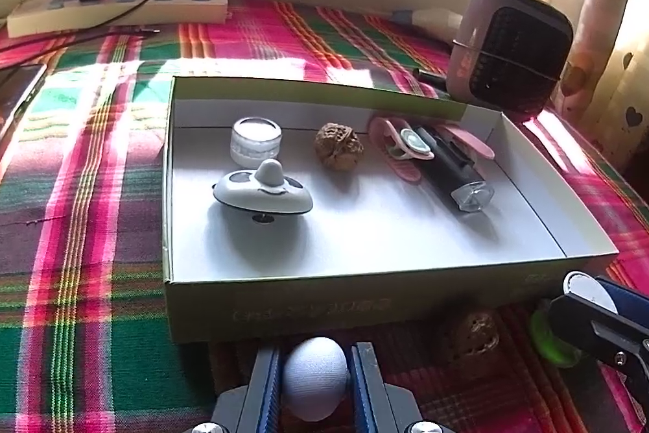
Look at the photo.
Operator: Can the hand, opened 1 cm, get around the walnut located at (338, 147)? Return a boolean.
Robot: False
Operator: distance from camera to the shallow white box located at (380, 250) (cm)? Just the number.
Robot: 19.3
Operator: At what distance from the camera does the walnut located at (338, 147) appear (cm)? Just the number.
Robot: 20.8
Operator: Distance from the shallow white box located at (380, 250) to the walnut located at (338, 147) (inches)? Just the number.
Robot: 2.4
